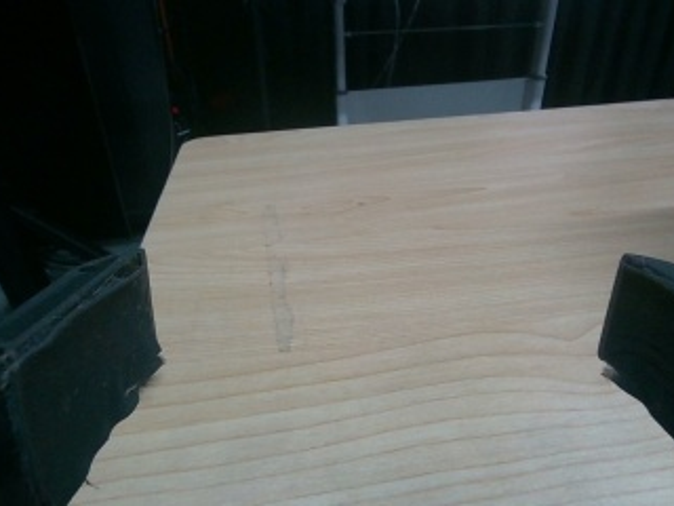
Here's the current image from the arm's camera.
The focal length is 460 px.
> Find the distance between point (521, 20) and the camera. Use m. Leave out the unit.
1.57
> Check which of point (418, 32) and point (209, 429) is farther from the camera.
point (418, 32)
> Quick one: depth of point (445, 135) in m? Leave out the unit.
0.45
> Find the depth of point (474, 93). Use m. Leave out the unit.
1.63
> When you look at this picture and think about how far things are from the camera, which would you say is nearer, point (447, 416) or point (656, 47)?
point (447, 416)
